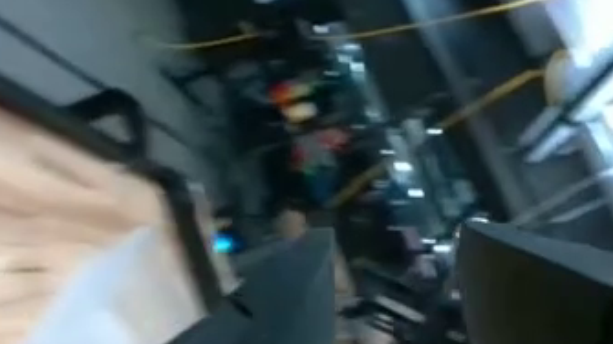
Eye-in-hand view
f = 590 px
Seen from the camera, point x=549, y=271 lies at a depth of 0.07 m.
Point x=482, y=257 appears at a camera distance of 0.09 m.
The estimated depth of point x=75, y=74 from the camera is 2.70 m.
The camera sees point x=462, y=191 at a depth of 3.56 m.
Point x=502, y=172 is at a depth of 3.61 m.
